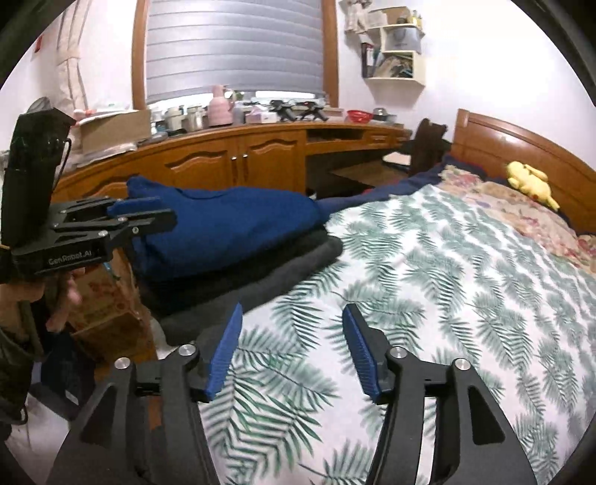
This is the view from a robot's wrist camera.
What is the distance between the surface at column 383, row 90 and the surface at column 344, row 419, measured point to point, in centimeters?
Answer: ~240.5 cm
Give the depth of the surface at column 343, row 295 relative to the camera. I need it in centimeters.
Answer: ~38.1 cm
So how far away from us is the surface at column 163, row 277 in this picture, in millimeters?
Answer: ~253 mm
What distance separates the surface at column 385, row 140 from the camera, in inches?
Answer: ~59.9 in
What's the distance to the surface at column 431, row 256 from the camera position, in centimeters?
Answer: ~46.0 cm
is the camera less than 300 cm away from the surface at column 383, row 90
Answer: yes
